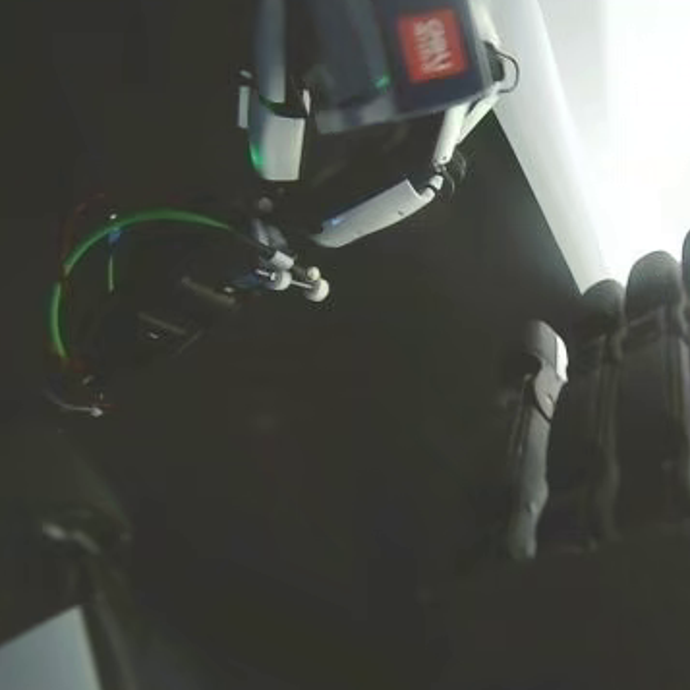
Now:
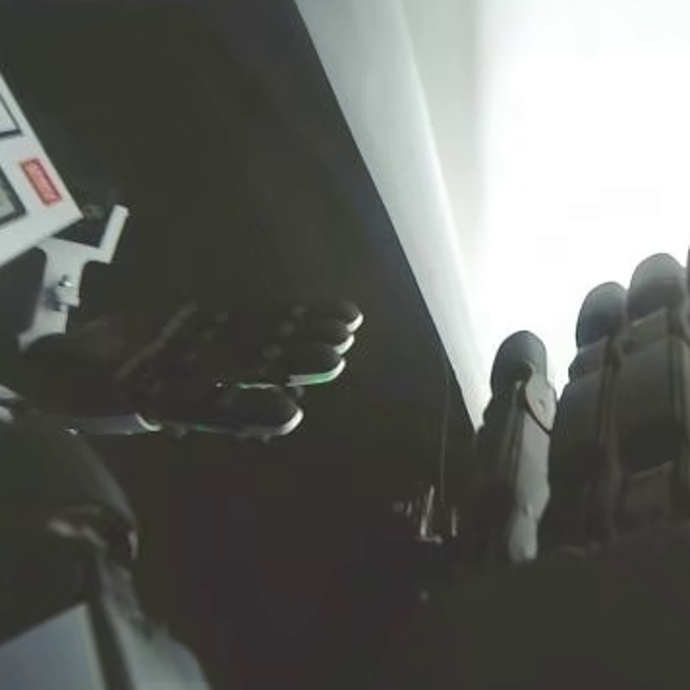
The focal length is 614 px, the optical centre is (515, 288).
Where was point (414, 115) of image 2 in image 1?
[531, 35]
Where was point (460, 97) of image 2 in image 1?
[579, 6]
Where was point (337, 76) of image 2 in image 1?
hidden
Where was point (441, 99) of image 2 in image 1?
[558, 13]
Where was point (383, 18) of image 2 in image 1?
out of view
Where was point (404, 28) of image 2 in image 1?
out of view
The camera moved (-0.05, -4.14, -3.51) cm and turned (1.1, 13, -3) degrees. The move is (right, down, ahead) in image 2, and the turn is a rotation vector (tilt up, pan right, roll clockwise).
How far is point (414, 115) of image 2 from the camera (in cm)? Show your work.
Match in image 1: (531, 35)
Lens distortion: small
Corrected for the turn = (531, 35) rotated by (-1.1, -13, 3) degrees = (404, 42)
Parallax in y = 42 − 115 = -73 px
Pixels from centre = 42 − 288 = -246 px
Depth = (focal length × move down − pixels from centre × move ahead) / parallax = (614 × (-4.14) − (-246) × (-3.51)) / (-73) = (-2541.96 − 863.46) / (-73) = -3405.42 / (-73) = 46.6 cm
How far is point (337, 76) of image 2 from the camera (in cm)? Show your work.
Match in image 1: hidden, so can't triangulate
Depth ≈ 44.8 cm
